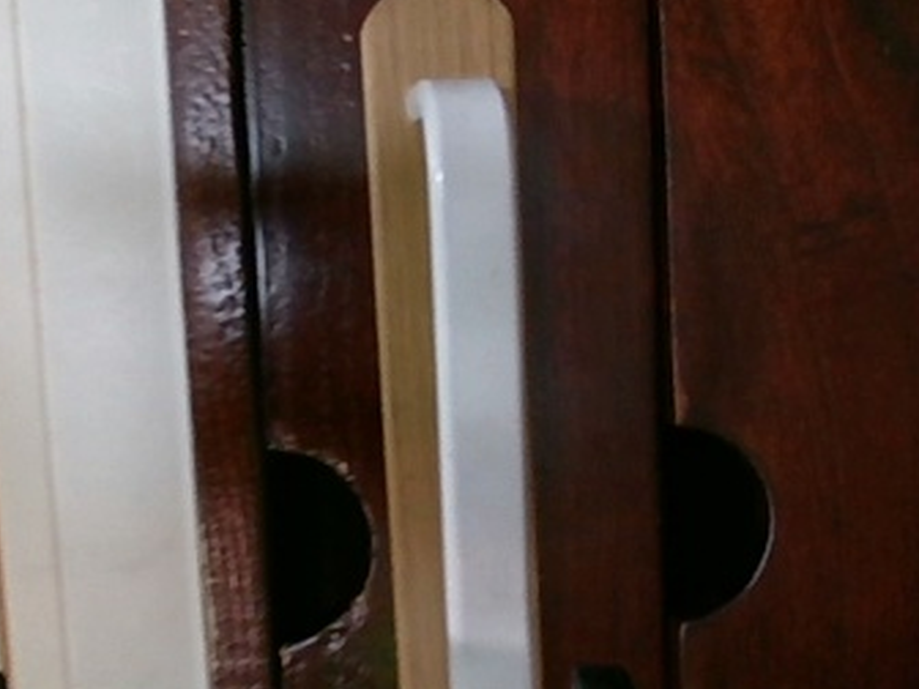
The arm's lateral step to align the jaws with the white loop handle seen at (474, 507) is 1.3 in right.
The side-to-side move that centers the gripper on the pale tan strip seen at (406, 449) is 0.9 in right.
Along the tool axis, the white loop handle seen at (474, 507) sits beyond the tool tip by 0.8 in.
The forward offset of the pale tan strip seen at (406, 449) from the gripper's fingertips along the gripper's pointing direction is 1.9 in.
